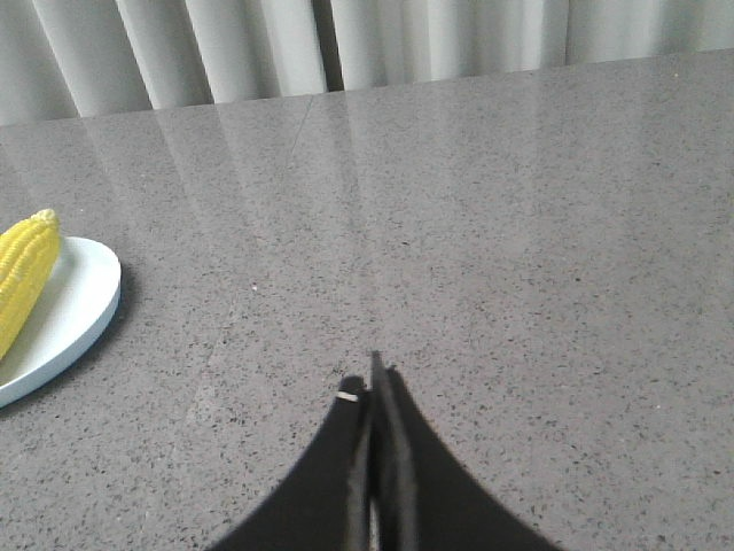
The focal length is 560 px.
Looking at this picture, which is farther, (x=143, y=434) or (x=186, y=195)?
(x=186, y=195)

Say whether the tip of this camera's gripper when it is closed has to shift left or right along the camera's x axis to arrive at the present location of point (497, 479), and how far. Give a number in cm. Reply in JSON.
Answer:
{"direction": "right", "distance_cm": 5.9}

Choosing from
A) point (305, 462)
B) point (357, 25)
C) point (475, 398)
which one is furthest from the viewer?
point (357, 25)

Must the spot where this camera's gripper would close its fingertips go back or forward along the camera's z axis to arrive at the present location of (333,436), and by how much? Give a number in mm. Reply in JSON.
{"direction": "back", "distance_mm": 29}

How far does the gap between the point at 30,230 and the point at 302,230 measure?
20.4cm

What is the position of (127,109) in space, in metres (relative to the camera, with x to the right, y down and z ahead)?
(-0.325, -0.211, 0.787)

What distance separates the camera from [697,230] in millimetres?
396

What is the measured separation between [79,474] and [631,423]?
281mm

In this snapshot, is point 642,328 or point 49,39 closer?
point 642,328

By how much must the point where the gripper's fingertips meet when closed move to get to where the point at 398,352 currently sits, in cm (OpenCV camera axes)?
(1.8, 2.2, 22.1)

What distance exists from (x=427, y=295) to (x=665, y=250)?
163 mm

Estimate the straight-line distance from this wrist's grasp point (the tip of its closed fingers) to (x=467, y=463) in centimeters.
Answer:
17.5

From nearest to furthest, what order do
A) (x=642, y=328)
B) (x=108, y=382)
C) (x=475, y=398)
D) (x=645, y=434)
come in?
1. (x=645, y=434)
2. (x=475, y=398)
3. (x=642, y=328)
4. (x=108, y=382)

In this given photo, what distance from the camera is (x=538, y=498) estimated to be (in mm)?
254

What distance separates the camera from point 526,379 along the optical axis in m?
0.309

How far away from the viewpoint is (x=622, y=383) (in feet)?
0.977

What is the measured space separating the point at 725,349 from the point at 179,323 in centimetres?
33.2

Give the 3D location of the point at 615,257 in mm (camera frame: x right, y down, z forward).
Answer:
(170, -3, 383)

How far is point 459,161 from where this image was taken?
0.528 meters

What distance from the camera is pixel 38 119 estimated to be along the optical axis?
801 mm

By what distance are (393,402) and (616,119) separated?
54.1 centimetres

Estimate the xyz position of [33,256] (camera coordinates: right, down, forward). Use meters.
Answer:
(-0.239, -0.004, 0.413)

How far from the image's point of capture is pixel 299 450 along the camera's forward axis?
0.290 meters

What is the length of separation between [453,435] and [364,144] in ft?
1.227

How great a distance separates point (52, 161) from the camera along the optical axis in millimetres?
665

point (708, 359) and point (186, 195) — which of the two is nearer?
point (708, 359)

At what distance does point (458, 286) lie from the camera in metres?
0.380
